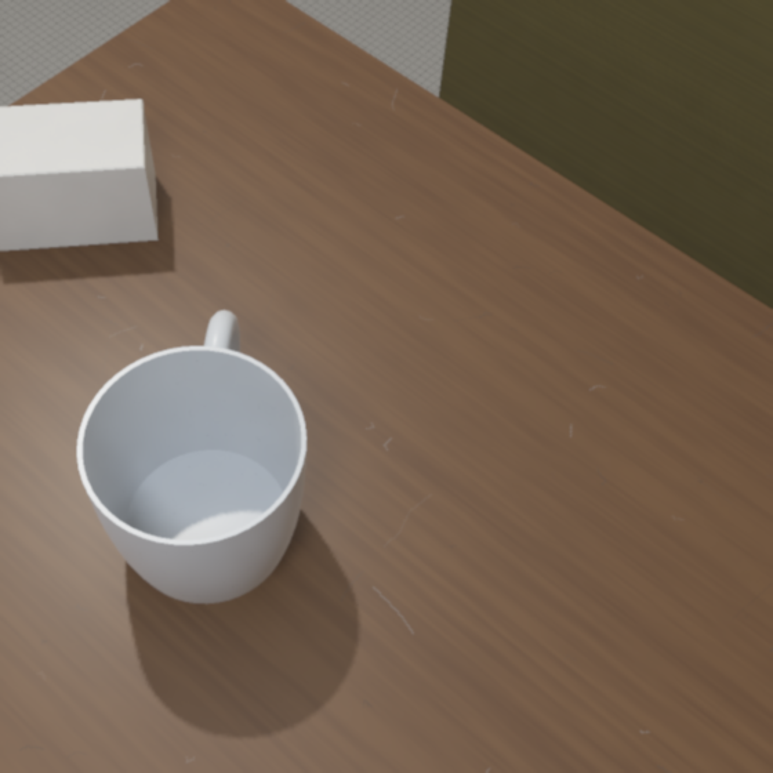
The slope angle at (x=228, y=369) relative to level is 89°.
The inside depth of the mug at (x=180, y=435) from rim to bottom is 68 mm.
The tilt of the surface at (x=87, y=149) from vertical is 90°.
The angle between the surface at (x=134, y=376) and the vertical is 1°.
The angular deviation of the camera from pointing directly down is 32°.
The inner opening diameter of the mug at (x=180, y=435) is 78 mm.
